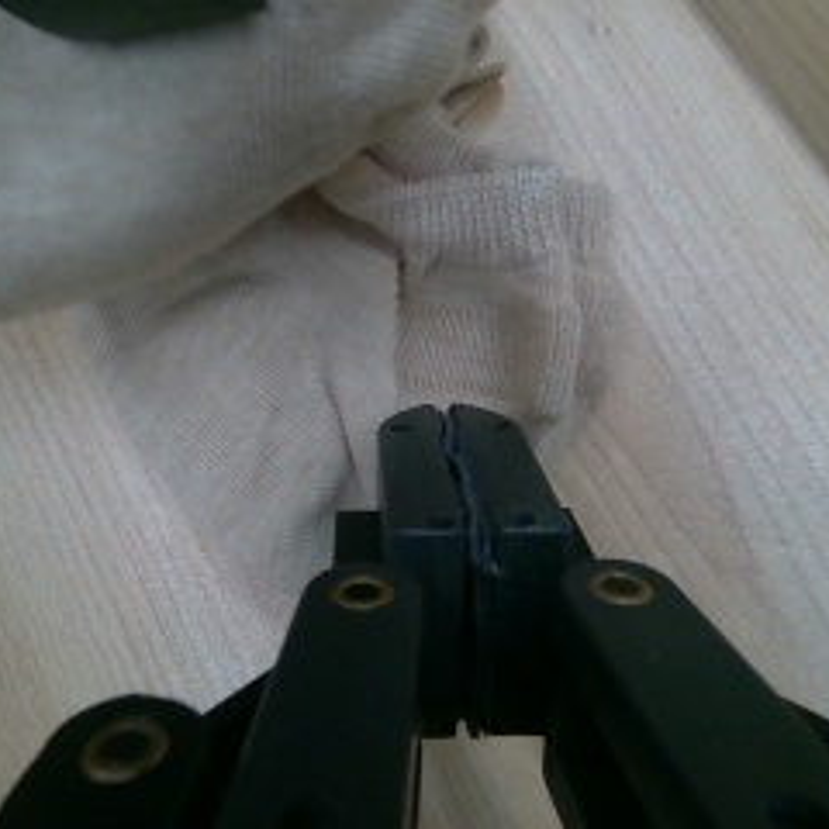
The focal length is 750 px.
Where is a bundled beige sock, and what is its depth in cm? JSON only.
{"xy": [333, 267], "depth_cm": 10.9}
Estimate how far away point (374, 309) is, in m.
0.106
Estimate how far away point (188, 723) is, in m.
0.054
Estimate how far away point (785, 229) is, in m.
0.119
